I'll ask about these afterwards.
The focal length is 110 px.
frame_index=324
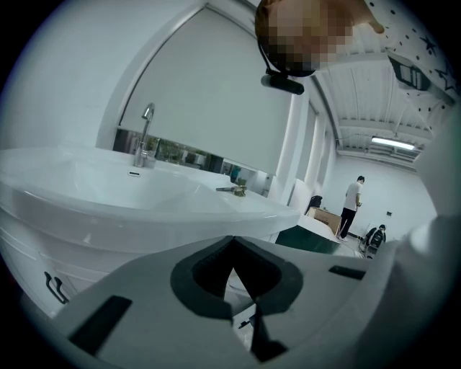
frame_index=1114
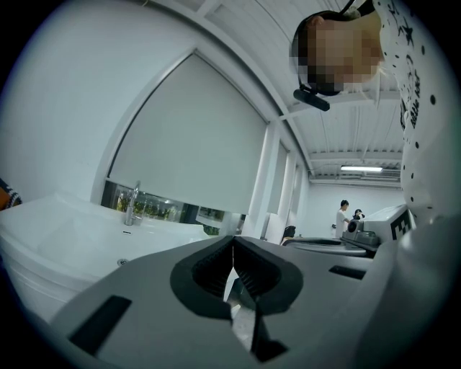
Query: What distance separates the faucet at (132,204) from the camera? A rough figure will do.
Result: That's 45 centimetres.
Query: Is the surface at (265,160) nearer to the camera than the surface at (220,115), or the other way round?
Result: The surface at (220,115), I think.
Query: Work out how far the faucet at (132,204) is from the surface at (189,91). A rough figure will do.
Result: Close to 105 centimetres.
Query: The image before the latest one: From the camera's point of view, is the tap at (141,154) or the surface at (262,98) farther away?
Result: That's the surface at (262,98).
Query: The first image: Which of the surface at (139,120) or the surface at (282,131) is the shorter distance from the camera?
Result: The surface at (139,120), I think.
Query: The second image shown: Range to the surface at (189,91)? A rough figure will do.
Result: Depth: 81 centimetres.
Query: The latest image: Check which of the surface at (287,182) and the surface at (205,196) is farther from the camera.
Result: Probably the surface at (287,182).
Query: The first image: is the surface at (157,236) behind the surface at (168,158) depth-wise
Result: No
